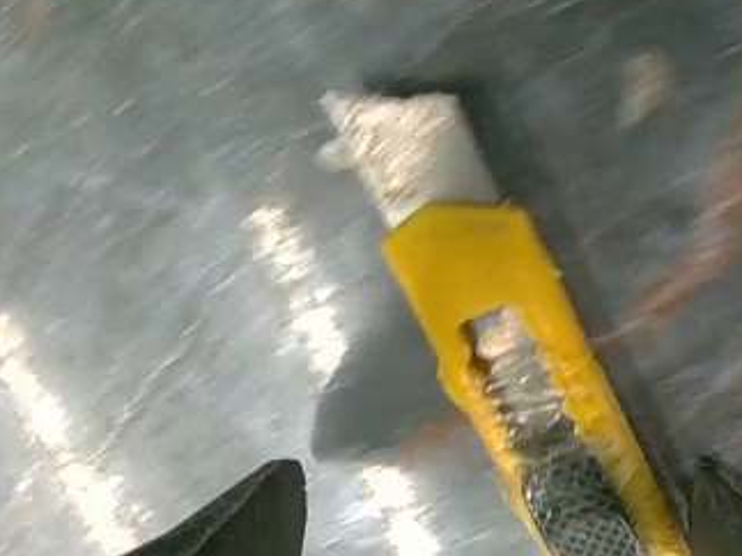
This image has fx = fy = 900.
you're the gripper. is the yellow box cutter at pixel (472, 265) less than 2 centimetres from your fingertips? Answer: No
